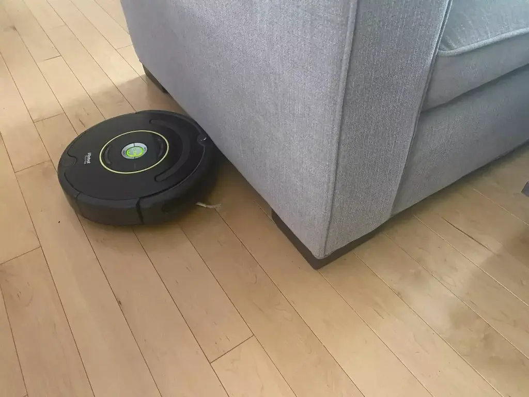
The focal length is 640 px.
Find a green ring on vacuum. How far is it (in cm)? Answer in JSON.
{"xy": [139, 170], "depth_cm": 132.4}
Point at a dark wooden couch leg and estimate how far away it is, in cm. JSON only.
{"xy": [309, 254], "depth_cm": 123.2}
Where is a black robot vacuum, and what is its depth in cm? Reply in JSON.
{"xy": [138, 168], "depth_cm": 132.9}
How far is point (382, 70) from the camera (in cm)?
95.0
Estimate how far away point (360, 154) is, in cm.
103.8
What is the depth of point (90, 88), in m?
1.724
